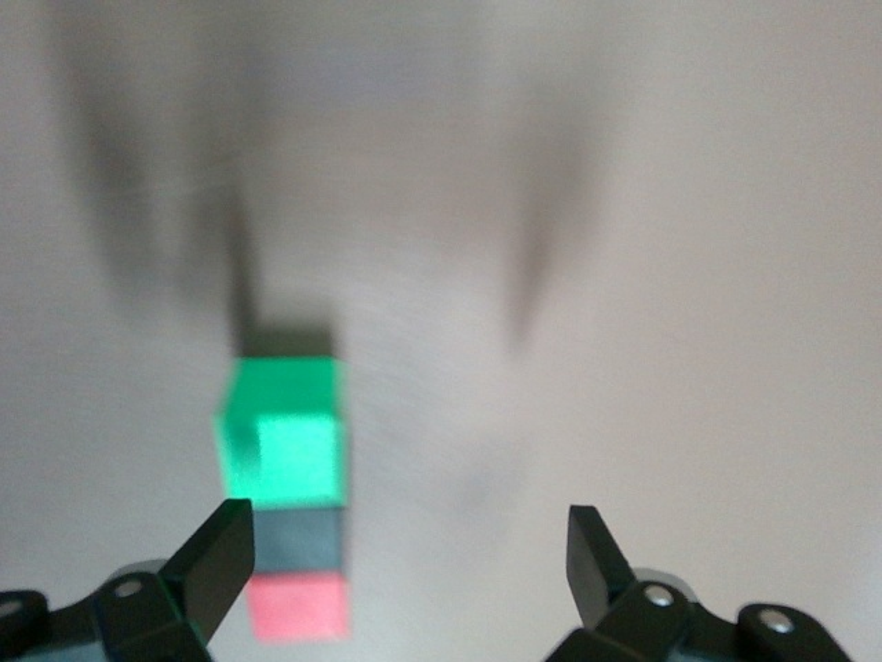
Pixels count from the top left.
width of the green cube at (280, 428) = 3.7cm
